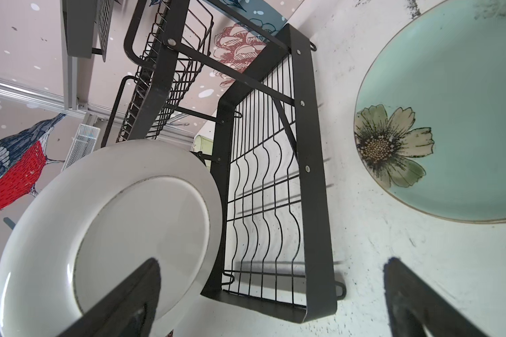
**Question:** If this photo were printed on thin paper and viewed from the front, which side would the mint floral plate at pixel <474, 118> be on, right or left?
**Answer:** Right

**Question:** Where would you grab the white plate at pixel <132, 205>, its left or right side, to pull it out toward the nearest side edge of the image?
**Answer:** Left

